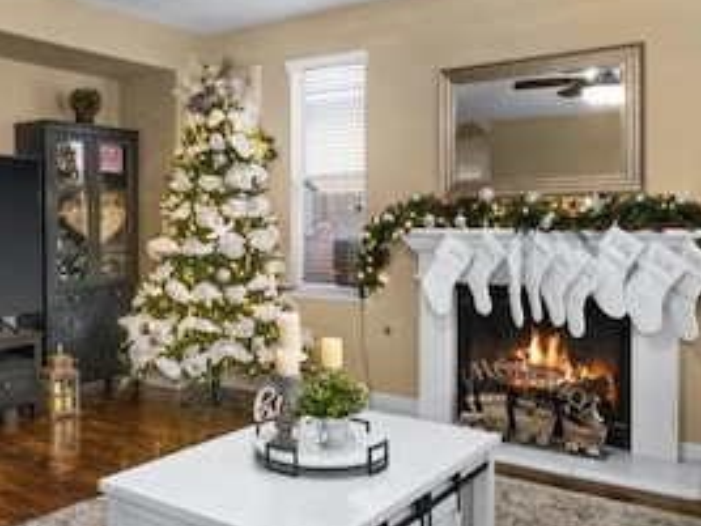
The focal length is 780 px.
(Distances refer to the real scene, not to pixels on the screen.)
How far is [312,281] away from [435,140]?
137 centimetres

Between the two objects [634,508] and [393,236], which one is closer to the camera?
[634,508]

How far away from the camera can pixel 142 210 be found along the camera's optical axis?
6077mm

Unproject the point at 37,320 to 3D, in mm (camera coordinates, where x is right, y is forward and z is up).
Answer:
(-2163, 5140, -405)

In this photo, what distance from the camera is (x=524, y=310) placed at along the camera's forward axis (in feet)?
16.0

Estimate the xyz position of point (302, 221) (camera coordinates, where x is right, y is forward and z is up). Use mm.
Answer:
(-377, 5767, 315)

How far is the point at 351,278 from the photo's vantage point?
5541 millimetres

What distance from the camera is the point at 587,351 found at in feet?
15.8

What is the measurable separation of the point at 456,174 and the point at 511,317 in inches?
36.9

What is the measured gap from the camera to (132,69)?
5600 millimetres

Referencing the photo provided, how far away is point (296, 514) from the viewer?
2284 millimetres

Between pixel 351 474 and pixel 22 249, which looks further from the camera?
pixel 22 249

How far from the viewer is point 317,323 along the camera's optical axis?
5655mm

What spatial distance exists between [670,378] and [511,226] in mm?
1111

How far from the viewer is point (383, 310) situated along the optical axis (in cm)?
539

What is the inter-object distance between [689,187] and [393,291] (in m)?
1.81

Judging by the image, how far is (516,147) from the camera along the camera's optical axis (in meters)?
4.93

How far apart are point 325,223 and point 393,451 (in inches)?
116

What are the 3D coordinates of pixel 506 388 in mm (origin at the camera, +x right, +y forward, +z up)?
(882, 4977, -731)

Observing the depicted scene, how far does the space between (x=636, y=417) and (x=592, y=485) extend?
23.4 inches

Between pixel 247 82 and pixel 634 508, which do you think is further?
pixel 247 82

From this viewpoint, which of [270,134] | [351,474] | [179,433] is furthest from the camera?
[270,134]

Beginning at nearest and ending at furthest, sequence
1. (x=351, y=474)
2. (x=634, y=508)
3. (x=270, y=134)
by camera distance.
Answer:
(x=351, y=474) < (x=634, y=508) < (x=270, y=134)
